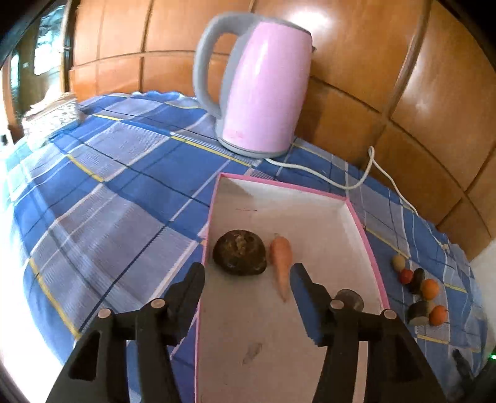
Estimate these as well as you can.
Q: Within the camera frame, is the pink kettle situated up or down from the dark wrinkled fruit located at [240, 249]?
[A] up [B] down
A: [A]
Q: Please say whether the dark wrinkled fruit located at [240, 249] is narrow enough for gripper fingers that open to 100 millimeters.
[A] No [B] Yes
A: [B]
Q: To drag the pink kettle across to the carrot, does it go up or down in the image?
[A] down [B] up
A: [A]
